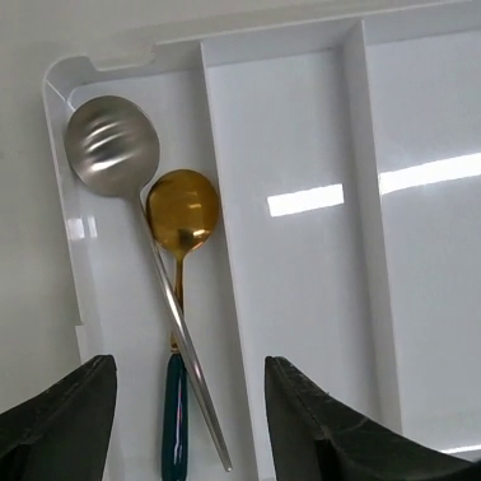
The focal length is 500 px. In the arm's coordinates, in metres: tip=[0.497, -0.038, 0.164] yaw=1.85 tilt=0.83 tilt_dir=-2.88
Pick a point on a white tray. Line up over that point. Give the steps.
White tray: at (390, 155)
Spot straight below the gripper: (193, 325)
Offset right in the picture ≈ 0.111 m
Offset up in the picture ≈ 0.095 m
Picture right, in the arm's axes = (cos(yaw), sin(yaw)) = (cos(1.85), sin(1.85)) = (-0.276, 0.961)
Picture up, in the arm's axes = (-sin(yaw), cos(yaw)) = (-0.961, -0.276)
Move = offset right * picture right + offset up * picture up = 0.111 * (-0.276, 0.961) + 0.095 * (-0.961, -0.276) = (-0.122, 0.080) m
New position = tip + move = (0.497, -0.038) + (-0.122, 0.080) = (0.375, 0.042) m
Distance to move = sqrt((-0.122)^2 + 0.080^2) = 0.146 m
Lined up before the move (within 0.02 m)? 0.146 >= 0.02, so no
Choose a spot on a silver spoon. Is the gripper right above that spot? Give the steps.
Silver spoon: at (110, 140)
Spot straight below the gripper: (193, 325)
Offset right in the picture ≈ -0.042 m
Offset up in the picture ≈ 0.098 m
Picture right, in the arm's axes = (cos(yaw), sin(yaw)) = (cos(1.85), sin(1.85)) = (-0.276, 0.961)
Picture up, in the arm's axes = (-sin(yaw), cos(yaw)) = (-0.961, -0.276)
Move = offset right * picture right + offset up * picture up = -0.042 * (-0.276, 0.961) + 0.098 * (-0.961, -0.276) = (-0.083, -0.067) m
New position = tip + move = (0.497, -0.038) + (-0.083, -0.067) = (0.414, -0.105) m
Distance to move = sqrt((-0.083)^2 + (-0.067)^2) = 0.107 m
Lined up (within 0.02 m)? 0.107 >= 0.02, so no
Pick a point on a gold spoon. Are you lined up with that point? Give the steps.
Gold spoon: at (183, 202)
Spot straight below the gripper: (193, 325)
Offset right in the picture ≈ -0.004 m
Offset up in the picture ≈ 0.069 m
Picture right, in the arm's axes = (cos(yaw), sin(yaw)) = (cos(1.85), sin(1.85)) = (-0.276, 0.961)
Picture up, in the arm's axes = (-sin(yaw), cos(yaw)) = (-0.961, -0.276)
Move = offset right * picture right + offset up * picture up = -0.004 * (-0.276, 0.961) + 0.069 * (-0.961, -0.276) = (-0.065, -0.023) m
New position = tip + move = (0.497, -0.038) + (-0.065, -0.023) = (0.432, -0.061) m
Distance to move = sqrt((-0.065)^2 + (-0.023)^2) = 0.069 m
Lined up (within 0.02 m)? 0.069 >= 0.02, so no
